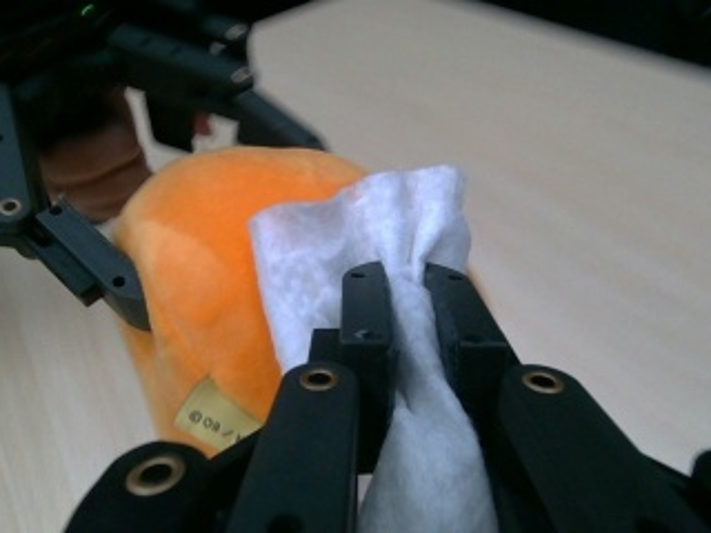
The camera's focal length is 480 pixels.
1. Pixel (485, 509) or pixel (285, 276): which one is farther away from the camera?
pixel (285, 276)
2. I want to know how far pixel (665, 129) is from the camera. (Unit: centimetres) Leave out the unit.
32.9
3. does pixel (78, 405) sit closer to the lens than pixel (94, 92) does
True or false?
false
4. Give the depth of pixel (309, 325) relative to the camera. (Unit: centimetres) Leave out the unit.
9.5
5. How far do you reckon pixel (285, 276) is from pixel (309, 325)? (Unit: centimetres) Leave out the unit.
1.3
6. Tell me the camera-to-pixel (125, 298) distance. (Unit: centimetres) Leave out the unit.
10.4
